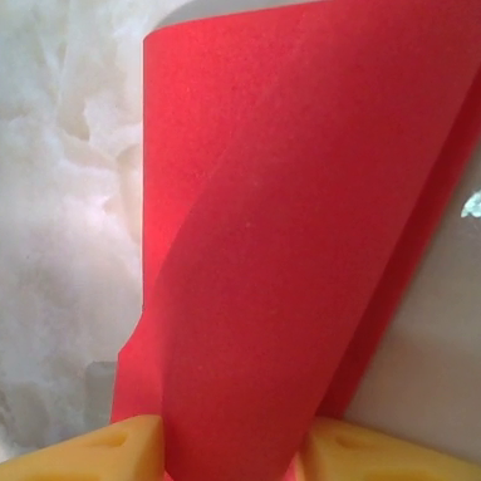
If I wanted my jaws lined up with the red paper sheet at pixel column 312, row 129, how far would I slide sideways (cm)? 1 cm to the right
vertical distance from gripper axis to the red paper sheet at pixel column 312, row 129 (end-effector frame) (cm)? 6 cm up
